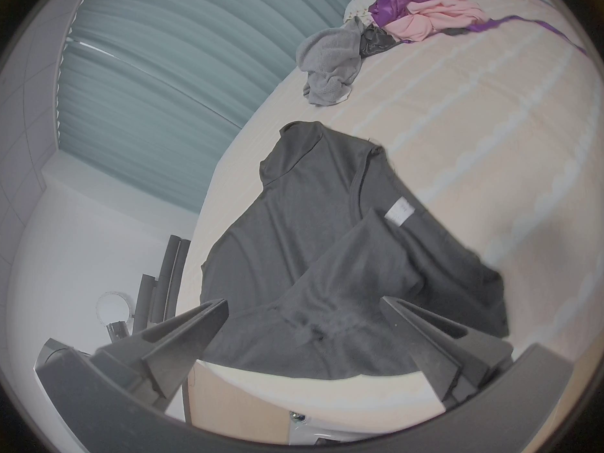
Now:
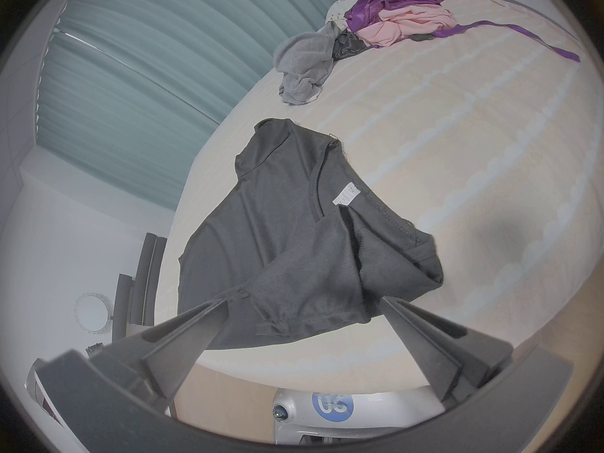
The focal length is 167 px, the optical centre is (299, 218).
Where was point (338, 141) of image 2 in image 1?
[381, 147]
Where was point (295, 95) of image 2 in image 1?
[324, 95]
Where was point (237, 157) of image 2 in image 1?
[262, 163]
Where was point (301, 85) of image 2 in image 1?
[330, 84]
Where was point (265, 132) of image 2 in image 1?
[292, 137]
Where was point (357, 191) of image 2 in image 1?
[411, 210]
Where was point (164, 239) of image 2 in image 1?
[187, 242]
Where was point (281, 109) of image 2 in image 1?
[307, 111]
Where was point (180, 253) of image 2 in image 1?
[202, 261]
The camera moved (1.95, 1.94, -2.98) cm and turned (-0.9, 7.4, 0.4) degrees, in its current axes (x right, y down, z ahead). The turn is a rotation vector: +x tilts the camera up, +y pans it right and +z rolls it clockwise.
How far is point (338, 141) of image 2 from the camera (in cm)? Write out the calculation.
Same point in image 1: (381, 147)
Lens distortion: too large to triangulate
Estimated depth ~ 21.6 cm
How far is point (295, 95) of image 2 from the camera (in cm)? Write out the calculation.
Same point in image 1: (324, 95)
Lens distortion: too large to triangulate
Estimated depth ~ 31.5 cm
